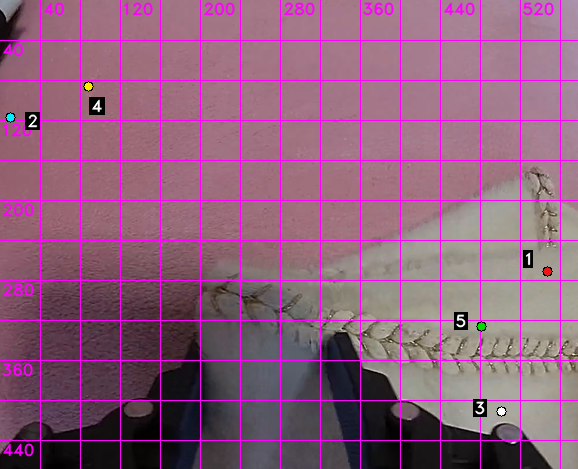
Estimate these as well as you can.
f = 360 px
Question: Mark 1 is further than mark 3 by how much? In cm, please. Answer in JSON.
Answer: {"value_cm": 2.4}

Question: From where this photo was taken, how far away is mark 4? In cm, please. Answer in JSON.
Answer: {"value_cm": 13.4}

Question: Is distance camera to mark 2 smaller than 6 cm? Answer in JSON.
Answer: {"value": false}

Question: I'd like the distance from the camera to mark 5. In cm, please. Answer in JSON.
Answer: {"value_cm": 13.0}

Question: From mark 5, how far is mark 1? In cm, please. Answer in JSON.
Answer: {"value_cm": 5.8}

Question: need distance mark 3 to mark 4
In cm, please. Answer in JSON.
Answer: {"value_cm": 23.5}

